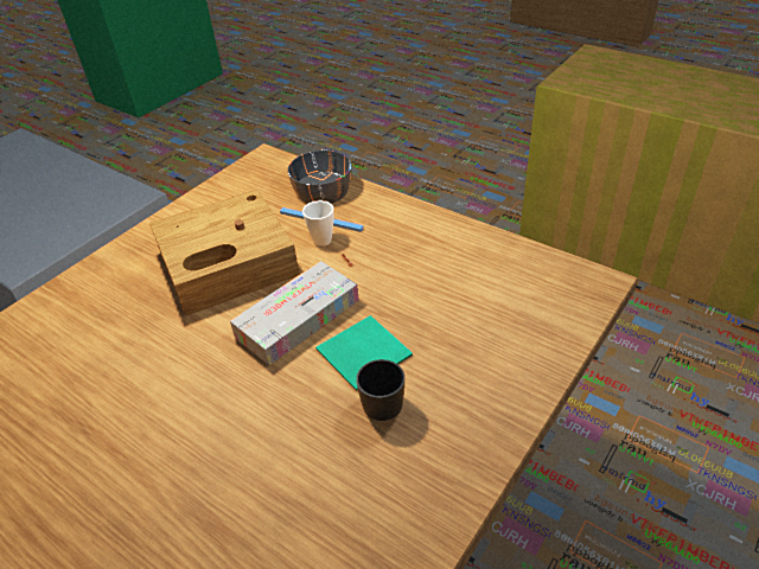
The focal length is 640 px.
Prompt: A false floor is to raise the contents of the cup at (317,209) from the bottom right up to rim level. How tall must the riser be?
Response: 2.1 inches

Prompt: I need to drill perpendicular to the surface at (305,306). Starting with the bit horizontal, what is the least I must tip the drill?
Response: 90 deg

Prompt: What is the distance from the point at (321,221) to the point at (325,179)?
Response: 7.5 inches

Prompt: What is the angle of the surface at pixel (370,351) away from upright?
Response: 90 deg

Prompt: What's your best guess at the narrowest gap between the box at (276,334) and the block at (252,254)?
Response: 1.2 inches

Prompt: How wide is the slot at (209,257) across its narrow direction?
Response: 1.5 inches

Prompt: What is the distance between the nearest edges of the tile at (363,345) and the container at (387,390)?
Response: 0.5 inches

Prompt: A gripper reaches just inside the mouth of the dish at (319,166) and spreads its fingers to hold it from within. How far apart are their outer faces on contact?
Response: 4.1 inches

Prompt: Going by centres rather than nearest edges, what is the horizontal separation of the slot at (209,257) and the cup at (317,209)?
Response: 7.0 inches

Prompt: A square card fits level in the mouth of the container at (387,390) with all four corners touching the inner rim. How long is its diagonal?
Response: 2.0 inches

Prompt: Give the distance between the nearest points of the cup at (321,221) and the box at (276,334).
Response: 2.6 inches

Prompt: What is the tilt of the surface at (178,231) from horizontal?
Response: 0 deg

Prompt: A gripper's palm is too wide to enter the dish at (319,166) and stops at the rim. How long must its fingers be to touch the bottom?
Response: 1.6 inches

